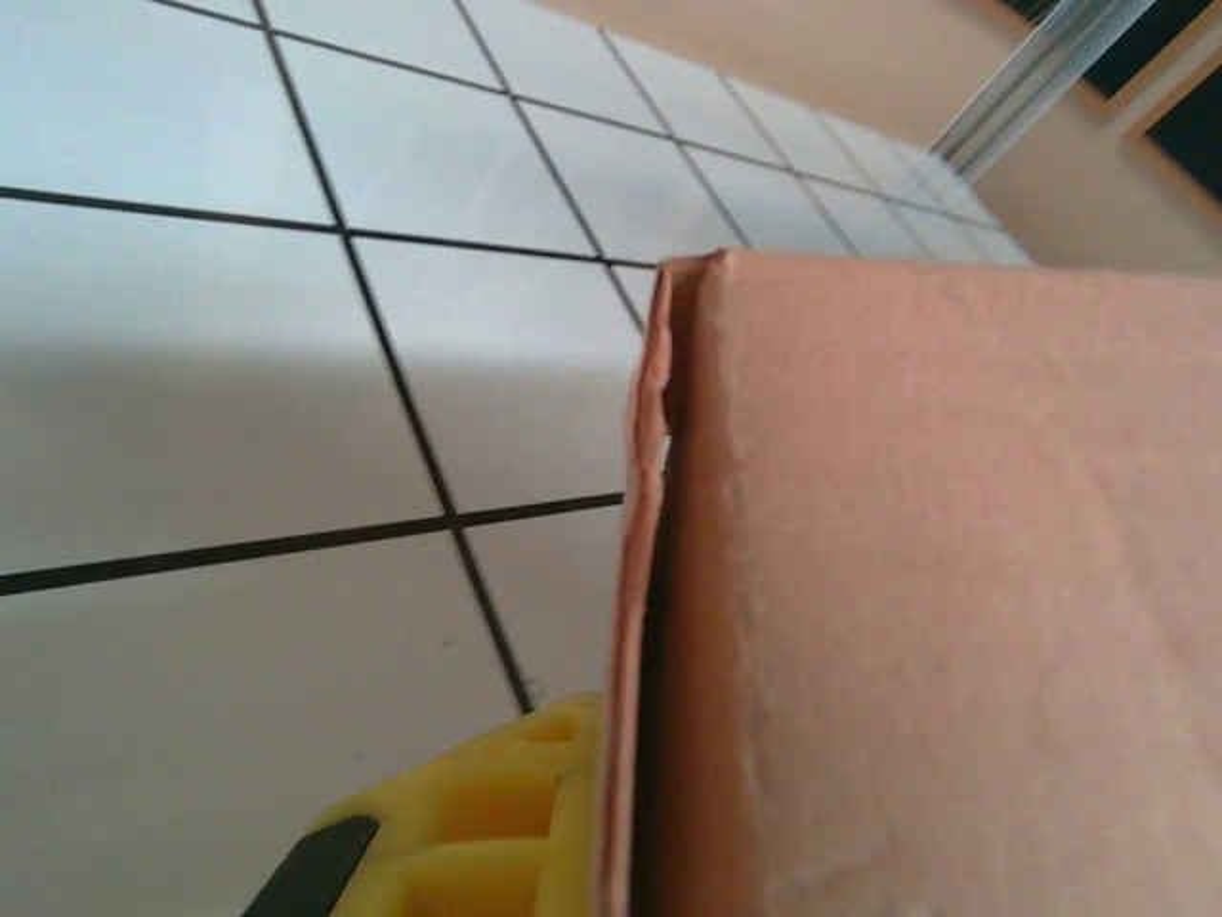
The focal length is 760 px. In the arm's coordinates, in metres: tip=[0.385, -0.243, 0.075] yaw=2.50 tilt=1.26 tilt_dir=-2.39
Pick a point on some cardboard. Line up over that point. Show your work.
Cardboard: at (919, 663)
Where the gripper would land: (618, 738)
Gap right in the image: about 0.000 m
Gap up in the image: about -0.011 m (measured parallel to the ground, though from here the point appears above the landing spot)
Image right, in the arm's axes = (cos(yaw), sin(yaw)) = (cos(2.50), sin(2.50)) = (-0.801, 0.598)
Image up, in the arm's axes = (-sin(yaw), cos(yaw)) = (-0.598, -0.801)
Move = gap right * image right + gap up * image up = 0.000 * (-0.801, 0.598) + (-0.011) * (-0.598, -0.801) = (0.007, 0.009) m
Goal = tip + move = (0.385, -0.243) + (0.007, 0.009) = (0.392, -0.234) m
Distance to move = sqrt(0.007^2 + 0.009^2) = 0.011 m
Lined up before moving (within 0.02 m)? 0.011 < 0.02, so yes
